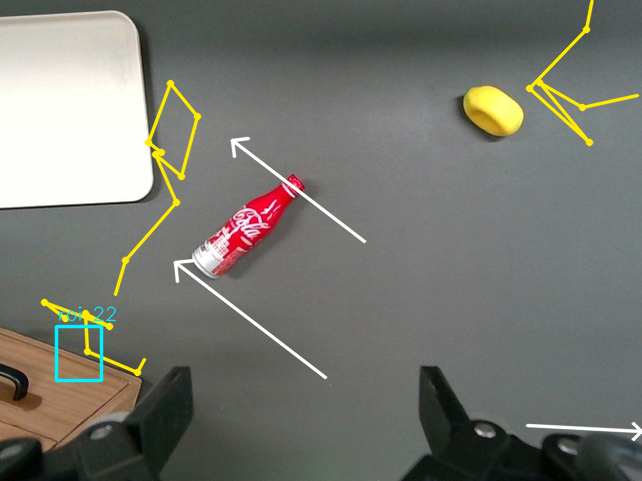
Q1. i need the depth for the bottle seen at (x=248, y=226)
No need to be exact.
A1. 0.53m.

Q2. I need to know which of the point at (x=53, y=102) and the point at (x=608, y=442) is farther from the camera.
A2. The point at (x=53, y=102).

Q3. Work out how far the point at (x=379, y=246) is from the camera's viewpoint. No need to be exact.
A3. 0.58m.

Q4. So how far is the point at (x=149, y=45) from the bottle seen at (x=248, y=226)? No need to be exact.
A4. 0.31m.

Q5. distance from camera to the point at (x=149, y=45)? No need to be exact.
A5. 0.56m.

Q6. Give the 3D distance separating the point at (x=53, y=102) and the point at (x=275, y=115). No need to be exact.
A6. 0.33m.

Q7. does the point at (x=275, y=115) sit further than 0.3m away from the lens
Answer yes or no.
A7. Yes.

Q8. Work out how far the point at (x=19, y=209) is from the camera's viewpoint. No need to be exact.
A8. 0.59m.

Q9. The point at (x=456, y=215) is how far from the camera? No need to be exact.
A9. 0.58m.

